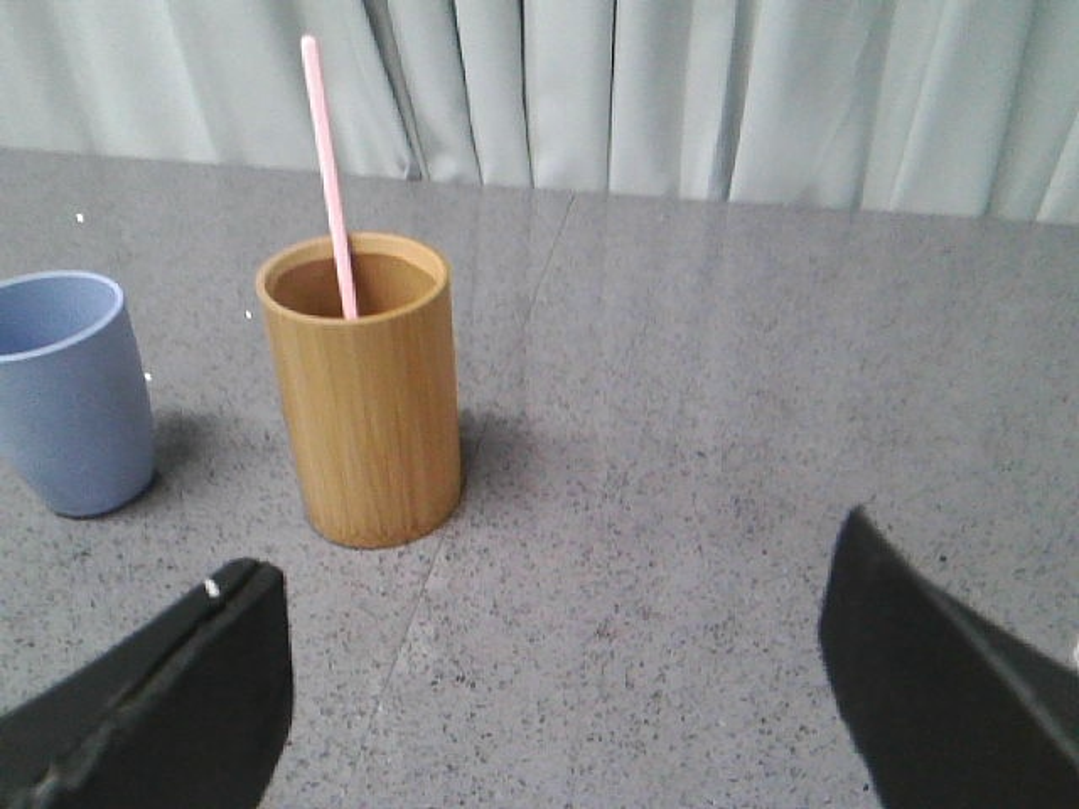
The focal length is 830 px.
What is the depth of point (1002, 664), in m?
0.08
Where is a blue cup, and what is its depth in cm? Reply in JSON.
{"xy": [76, 422], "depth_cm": 38.0}
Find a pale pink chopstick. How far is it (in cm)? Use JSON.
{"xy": [312, 63], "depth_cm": 33.9}
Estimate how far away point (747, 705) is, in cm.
33.4
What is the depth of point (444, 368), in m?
0.37
